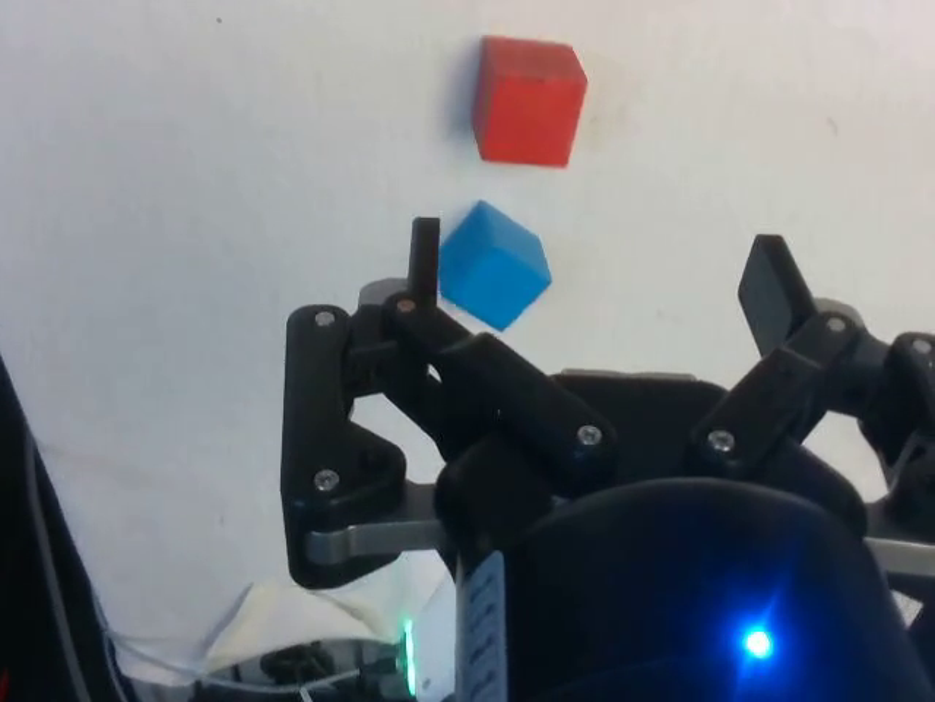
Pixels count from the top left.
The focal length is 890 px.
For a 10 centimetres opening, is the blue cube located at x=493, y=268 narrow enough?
Yes

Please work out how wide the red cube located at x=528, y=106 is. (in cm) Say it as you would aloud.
Six centimetres

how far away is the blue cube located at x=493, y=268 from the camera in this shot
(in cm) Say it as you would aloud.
Fifty-three centimetres

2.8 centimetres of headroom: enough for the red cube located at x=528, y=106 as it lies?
No

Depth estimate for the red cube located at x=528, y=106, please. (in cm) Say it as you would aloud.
Forty-six centimetres

